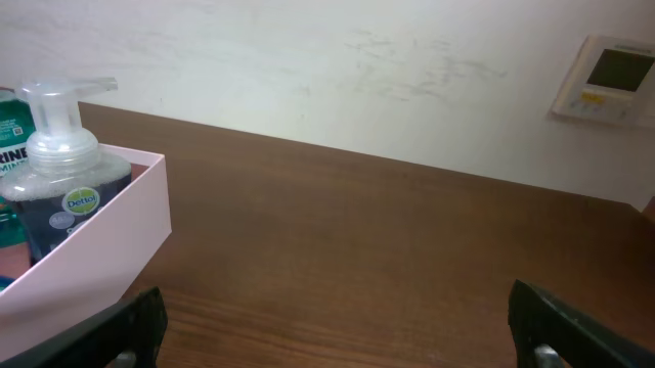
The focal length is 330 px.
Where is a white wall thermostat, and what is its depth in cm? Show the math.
Location: (608, 87)
Edge pixels: (600, 121), (614, 37)
Span in the image = sqrt((614 - 600)**2 + (121 - 37)**2) = 85 px
Real span ~ 13.4 cm
Distance = focal length * real span / span in the image = 330 * 13.4 / 85 = 52.0 cm
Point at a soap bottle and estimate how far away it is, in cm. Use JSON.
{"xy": [57, 188], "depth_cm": 23.6}
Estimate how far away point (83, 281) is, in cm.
22.7
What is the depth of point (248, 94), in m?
0.609
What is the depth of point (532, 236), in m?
0.473
